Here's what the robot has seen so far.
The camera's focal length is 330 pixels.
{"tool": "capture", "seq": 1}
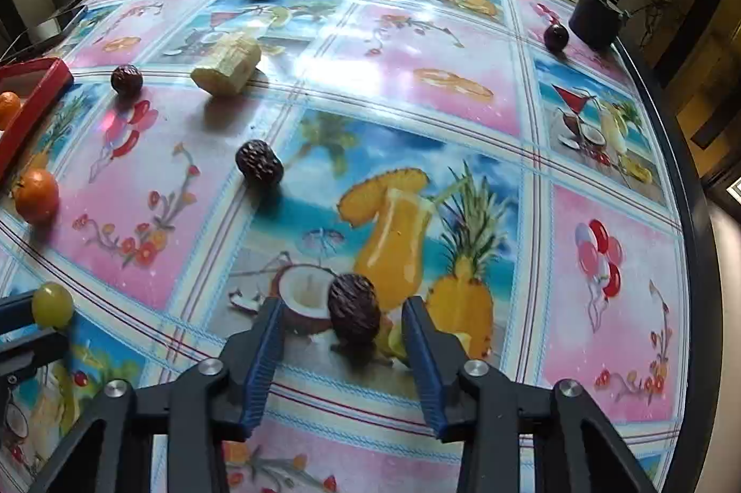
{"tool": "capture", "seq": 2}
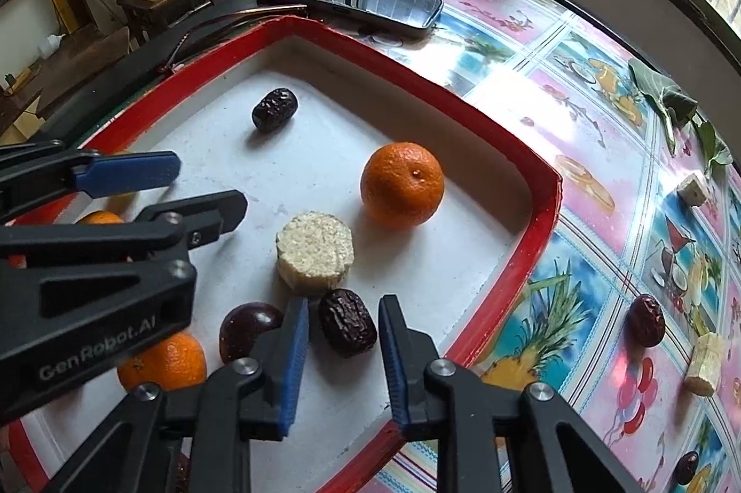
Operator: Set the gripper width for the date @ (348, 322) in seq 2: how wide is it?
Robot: about 0.019 metres
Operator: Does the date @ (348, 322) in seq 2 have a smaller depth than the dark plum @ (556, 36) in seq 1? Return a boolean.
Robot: true
